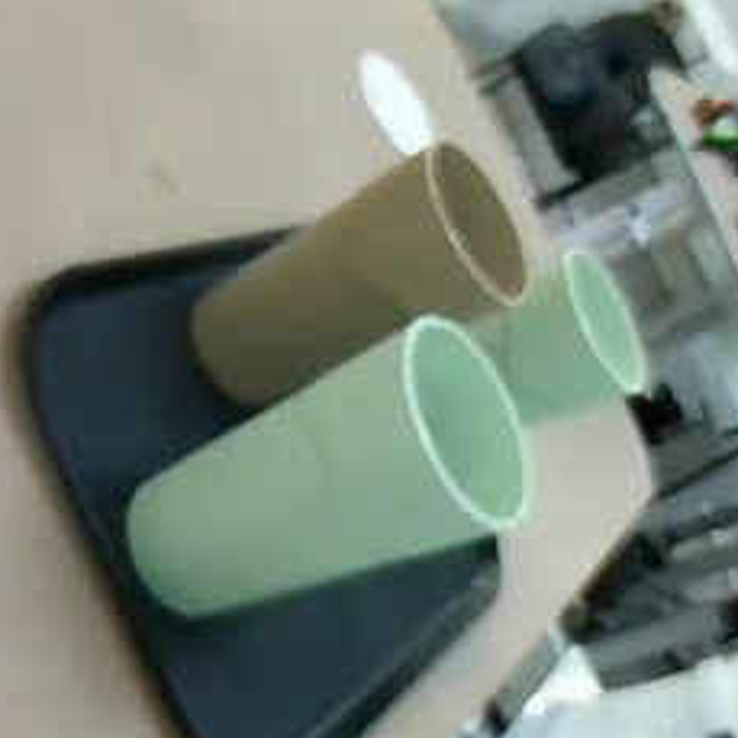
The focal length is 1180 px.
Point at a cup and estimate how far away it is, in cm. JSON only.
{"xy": [394, 462], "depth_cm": 41.4}
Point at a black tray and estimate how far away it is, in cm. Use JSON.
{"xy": [272, 688], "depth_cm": 54.5}
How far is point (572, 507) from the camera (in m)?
0.906
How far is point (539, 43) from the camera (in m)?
3.396
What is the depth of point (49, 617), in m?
0.457
